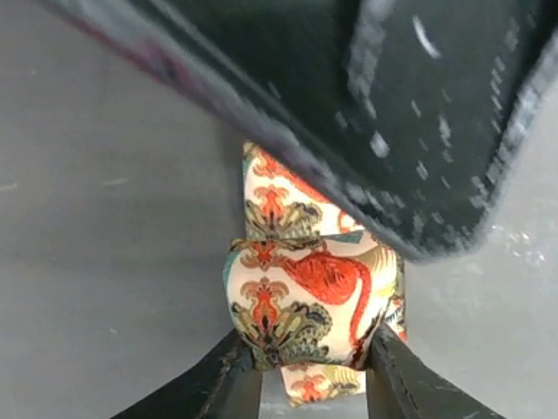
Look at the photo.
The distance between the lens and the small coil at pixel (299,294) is 12 centimetres.
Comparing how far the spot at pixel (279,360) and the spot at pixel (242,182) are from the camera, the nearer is the spot at pixel (279,360).
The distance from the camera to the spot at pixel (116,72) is 17 centimetres.
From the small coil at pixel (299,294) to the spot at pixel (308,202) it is 5 centimetres.
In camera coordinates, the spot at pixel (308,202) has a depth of 16 centimetres.
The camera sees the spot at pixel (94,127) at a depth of 17 centimetres.
